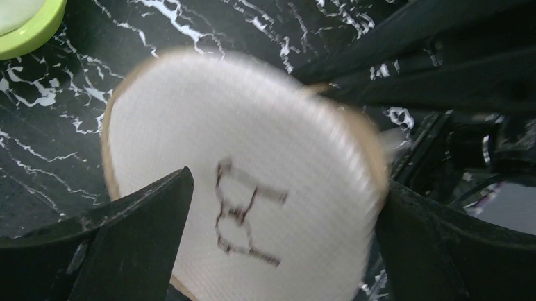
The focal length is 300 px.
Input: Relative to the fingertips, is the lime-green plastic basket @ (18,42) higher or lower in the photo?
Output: higher
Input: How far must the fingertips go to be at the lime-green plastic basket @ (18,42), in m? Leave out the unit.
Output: 0.177
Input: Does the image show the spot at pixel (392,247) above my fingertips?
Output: no
